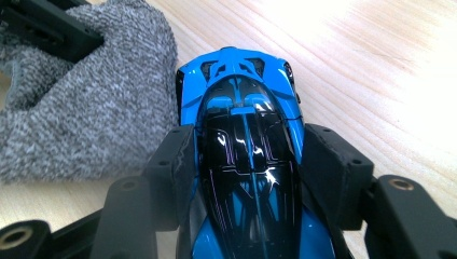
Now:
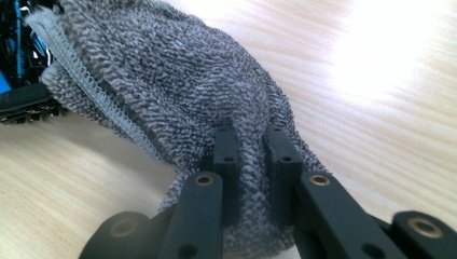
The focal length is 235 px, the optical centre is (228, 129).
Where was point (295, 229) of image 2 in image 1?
on the gripper
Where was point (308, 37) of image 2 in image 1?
out of view
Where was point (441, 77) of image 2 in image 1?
out of view
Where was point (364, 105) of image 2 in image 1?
out of view
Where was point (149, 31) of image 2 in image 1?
out of view
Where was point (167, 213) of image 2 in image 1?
on the gripper
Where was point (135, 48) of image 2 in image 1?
out of view
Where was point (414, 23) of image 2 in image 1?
out of view
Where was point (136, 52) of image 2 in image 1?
out of view
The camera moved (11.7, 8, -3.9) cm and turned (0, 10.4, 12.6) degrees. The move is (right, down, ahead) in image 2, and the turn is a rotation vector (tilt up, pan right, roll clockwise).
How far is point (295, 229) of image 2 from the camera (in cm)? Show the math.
In image 1: it moves with the camera, so can't triangulate
Estimated depth ≈ 7.6 cm
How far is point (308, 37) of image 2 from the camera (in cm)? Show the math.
In image 1: out of view, so can't triangulate
Estimated depth ≈ 19.5 cm
